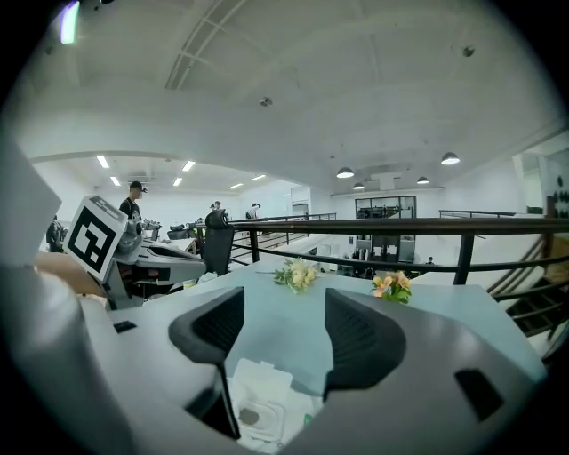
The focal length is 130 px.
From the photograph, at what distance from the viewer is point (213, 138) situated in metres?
2.19

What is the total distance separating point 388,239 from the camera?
19.028ft

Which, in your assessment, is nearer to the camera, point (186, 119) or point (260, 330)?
point (260, 330)

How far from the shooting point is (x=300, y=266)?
56.9 centimetres

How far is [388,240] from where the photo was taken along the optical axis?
5.80 metres

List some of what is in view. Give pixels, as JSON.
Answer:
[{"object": "pack", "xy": [260, 404]}]

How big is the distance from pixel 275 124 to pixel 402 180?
17.968 ft

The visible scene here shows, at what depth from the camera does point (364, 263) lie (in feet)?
2.08

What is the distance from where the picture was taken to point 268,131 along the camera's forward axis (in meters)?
2.84

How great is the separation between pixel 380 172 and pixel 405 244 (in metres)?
3.66

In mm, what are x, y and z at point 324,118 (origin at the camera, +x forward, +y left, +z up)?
(2646, -940, 2551)

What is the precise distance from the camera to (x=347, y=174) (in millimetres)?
3531

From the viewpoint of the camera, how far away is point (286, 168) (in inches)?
153.13

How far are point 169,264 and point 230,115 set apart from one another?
3121 millimetres

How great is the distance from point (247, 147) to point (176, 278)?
330.0cm

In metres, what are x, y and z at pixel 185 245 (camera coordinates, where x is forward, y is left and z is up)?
(1.637, 1.419, -0.290)

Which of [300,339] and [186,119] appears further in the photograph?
[186,119]

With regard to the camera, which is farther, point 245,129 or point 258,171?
point 258,171
